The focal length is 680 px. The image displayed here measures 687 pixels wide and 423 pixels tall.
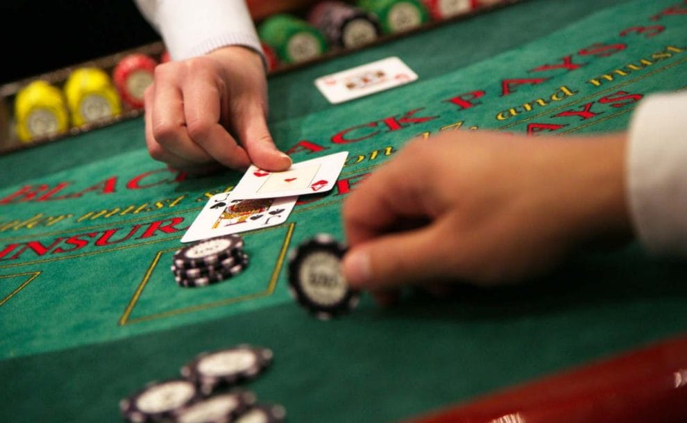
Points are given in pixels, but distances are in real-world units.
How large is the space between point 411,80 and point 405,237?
1.56 metres

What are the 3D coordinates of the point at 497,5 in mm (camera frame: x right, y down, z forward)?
(701, -935, 3104)

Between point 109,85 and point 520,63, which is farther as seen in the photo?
point 109,85

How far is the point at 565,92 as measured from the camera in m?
1.89

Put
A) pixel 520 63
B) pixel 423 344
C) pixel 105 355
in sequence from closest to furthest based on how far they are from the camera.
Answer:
pixel 423 344, pixel 105 355, pixel 520 63

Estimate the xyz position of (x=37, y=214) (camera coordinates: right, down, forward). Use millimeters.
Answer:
(-1001, 9, 2234)

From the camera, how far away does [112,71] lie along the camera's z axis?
13.5ft

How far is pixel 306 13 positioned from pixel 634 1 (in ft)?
6.66

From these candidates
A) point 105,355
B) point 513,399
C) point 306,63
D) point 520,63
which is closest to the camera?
point 513,399

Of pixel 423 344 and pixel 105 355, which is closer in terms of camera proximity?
pixel 423 344

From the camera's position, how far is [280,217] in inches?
62.2

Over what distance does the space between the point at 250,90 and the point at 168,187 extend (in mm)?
399

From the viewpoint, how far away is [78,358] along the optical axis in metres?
1.24

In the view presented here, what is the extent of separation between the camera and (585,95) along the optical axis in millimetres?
1818

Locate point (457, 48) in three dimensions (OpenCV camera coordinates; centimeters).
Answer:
(45, -65, 272)

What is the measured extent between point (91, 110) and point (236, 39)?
4.67 feet

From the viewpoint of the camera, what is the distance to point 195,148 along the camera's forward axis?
1972mm

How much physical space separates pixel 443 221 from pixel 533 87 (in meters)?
1.20

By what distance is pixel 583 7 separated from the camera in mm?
2725

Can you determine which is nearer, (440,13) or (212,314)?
(212,314)

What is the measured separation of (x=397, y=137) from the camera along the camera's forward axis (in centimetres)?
192

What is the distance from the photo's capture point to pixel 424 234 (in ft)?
3.24

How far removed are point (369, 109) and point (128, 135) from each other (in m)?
1.17
